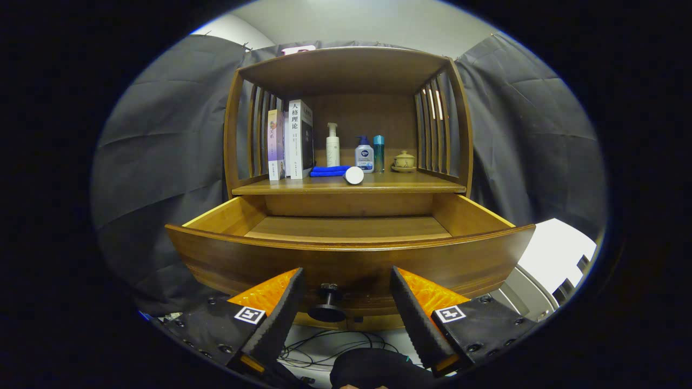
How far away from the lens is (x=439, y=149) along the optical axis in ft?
1.436

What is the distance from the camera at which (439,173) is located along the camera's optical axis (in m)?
0.451

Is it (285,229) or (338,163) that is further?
(338,163)

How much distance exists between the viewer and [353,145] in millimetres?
638

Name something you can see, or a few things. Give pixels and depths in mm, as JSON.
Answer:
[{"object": "small teapot", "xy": [404, 161], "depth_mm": 550}, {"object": "white pump bottle", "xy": [332, 144], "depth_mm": 543}, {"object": "folded blue cloth", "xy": [328, 169], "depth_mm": 509}, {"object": "countertop stand books", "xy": [292, 140], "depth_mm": 443}, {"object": "blue-capped bottle", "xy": [364, 155], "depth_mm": 542}]

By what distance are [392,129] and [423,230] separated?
0.458m

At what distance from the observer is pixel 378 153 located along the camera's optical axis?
55.1cm

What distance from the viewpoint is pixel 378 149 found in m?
0.547

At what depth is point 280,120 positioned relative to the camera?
0.444 metres

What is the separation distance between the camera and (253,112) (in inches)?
15.39

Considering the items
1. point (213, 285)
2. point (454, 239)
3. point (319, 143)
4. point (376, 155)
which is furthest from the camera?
point (319, 143)

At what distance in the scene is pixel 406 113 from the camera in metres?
0.589

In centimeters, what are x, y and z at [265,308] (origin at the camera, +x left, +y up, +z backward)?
(4.9, -7.1, -7.5)

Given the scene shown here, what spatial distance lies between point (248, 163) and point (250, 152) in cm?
3.7

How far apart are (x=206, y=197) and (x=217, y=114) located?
1.805ft

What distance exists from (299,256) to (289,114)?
1.503 ft

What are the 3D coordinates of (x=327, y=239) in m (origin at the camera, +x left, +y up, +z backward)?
(0.047, -0.089, -0.358)

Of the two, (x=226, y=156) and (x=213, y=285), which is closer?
(x=213, y=285)
